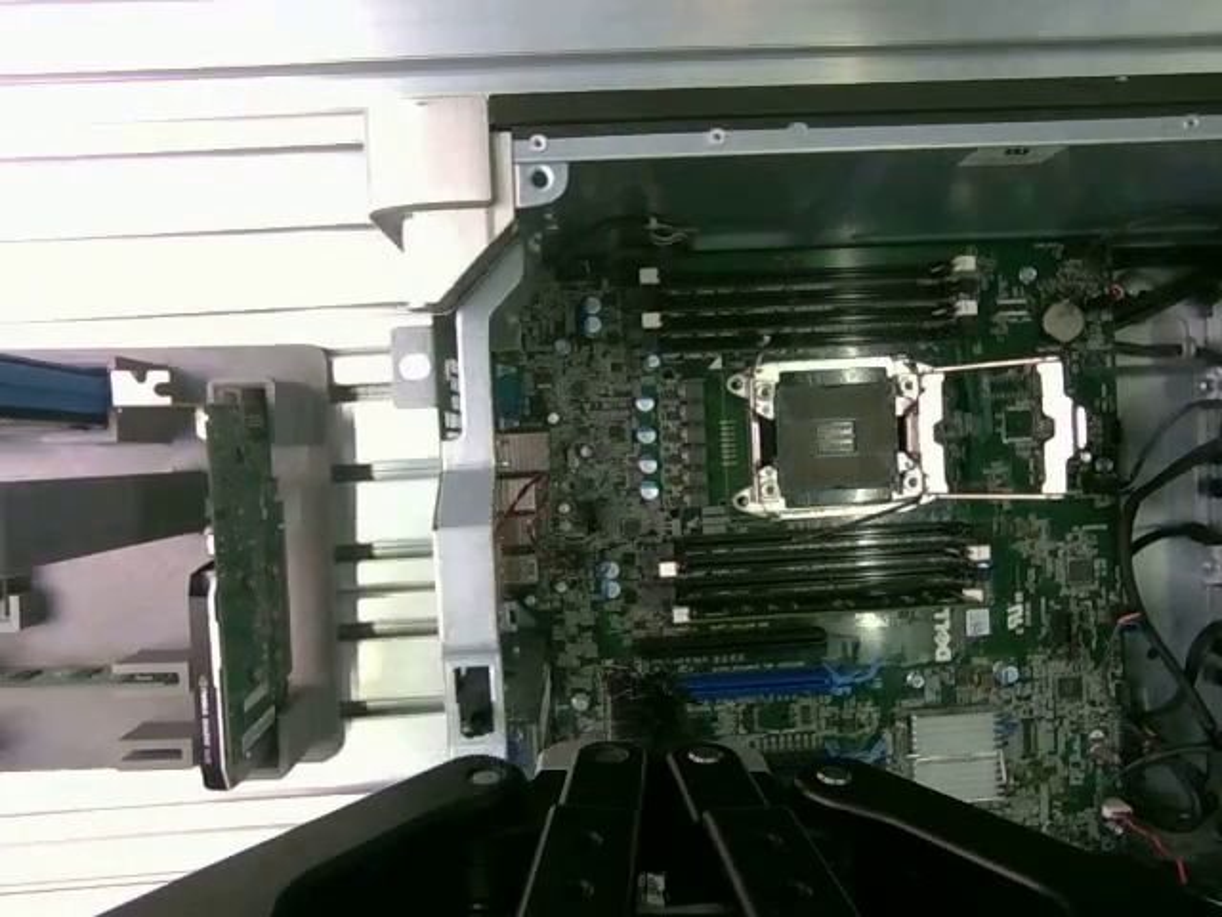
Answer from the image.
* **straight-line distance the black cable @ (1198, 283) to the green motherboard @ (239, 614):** 481 mm.
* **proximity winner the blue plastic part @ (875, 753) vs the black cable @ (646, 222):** The black cable.
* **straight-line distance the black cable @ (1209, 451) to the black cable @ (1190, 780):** 167 mm.
